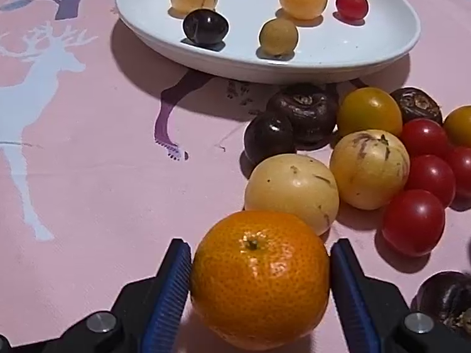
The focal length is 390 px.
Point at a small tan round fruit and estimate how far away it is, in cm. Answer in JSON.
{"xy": [290, 184], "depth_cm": 16.3}
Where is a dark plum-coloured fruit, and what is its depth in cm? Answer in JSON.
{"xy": [451, 297], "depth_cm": 13.7}
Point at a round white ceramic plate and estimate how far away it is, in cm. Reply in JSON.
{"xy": [335, 51], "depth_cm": 29.3}
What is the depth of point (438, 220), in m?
0.162
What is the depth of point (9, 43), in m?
0.286
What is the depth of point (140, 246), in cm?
16.8
